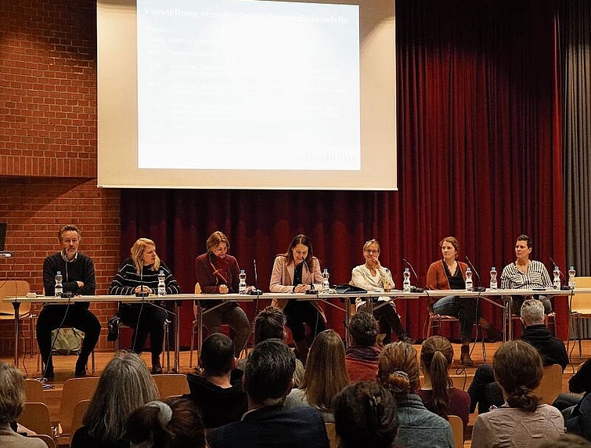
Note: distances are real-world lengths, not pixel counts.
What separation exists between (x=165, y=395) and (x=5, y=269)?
163 inches

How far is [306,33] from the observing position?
7350mm

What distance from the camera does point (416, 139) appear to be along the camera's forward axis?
7.95m

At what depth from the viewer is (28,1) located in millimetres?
7067

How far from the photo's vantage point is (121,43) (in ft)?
22.6

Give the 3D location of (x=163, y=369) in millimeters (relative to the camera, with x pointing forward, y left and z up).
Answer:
(5919, 1054, -1164)

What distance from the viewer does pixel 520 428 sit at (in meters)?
2.38

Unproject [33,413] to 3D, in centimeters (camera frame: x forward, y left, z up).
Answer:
(290, 103, -75)

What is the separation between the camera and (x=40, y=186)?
23.5 feet

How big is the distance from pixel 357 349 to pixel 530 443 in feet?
4.12

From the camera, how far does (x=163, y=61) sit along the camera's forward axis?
6980mm

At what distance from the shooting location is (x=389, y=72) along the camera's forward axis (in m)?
7.56

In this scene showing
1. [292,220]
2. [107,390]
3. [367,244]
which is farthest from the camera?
[292,220]

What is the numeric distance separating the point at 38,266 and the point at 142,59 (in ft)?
7.26

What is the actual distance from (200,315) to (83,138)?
246 centimetres

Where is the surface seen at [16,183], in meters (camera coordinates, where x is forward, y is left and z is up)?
(7.11, 2.68, 0.39)

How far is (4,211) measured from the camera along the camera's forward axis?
23.1 feet

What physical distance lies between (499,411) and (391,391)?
1.19ft

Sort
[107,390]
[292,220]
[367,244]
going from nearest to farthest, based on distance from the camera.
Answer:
[107,390] → [367,244] → [292,220]

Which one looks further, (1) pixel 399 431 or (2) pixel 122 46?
(2) pixel 122 46

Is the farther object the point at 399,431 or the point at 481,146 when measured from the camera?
the point at 481,146

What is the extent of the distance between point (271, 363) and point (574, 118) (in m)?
6.90

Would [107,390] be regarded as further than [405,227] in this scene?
No
